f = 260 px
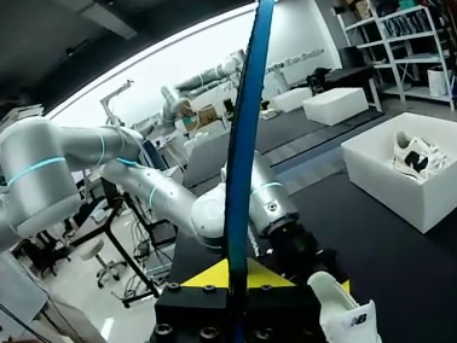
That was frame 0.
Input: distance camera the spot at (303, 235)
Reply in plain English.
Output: Somewhere near 0.44 m.
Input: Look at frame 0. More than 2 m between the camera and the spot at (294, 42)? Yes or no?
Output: yes
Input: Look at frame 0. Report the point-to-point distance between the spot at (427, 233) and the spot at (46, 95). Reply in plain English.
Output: Straight line: 6.11 m.
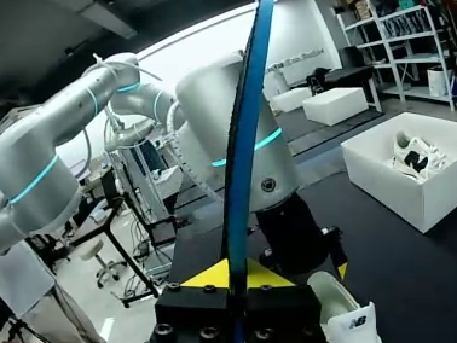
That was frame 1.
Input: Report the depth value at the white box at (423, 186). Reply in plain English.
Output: 0.40 m, roughly.
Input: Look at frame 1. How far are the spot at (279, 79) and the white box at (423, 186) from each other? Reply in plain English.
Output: They're about 3.77 m apart.
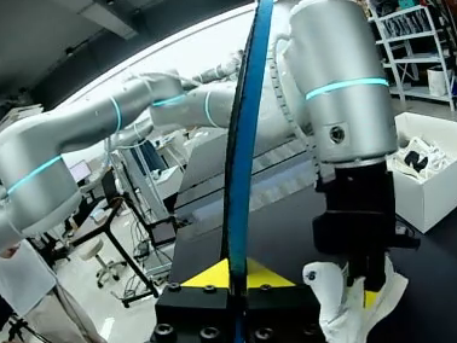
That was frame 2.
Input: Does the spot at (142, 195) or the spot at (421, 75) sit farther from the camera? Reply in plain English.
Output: The spot at (421, 75), it's more distant.
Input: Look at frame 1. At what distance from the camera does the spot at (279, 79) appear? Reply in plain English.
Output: I'd estimate 3.82 m.
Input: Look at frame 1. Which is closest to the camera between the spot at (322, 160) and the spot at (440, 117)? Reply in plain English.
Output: Should be the spot at (322, 160).
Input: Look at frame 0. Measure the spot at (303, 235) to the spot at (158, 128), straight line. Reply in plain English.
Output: ~1.50 m
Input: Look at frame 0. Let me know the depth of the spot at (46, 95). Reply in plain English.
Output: It's roughly 4.29 m from the lens.
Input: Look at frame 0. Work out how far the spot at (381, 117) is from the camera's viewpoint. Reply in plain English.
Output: 1.21 m.
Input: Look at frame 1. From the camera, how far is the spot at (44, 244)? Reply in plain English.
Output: Estimated at 3.34 m.
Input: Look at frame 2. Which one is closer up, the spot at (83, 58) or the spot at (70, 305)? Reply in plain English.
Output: The nearer one is the spot at (70, 305).
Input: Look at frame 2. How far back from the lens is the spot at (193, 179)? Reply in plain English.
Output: Depth: 1.65 m.
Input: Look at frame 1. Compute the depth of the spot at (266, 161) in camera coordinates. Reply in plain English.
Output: I'd estimate 0.29 m.
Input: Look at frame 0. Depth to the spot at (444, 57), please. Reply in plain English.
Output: The camera is 2.03 m from the spot at (444, 57).
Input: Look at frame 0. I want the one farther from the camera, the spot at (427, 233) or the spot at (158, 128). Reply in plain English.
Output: The spot at (158, 128) is further.
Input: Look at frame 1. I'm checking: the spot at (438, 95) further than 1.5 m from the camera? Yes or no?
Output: yes
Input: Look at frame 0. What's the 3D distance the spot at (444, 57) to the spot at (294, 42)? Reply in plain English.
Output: Just about 2.82 m.
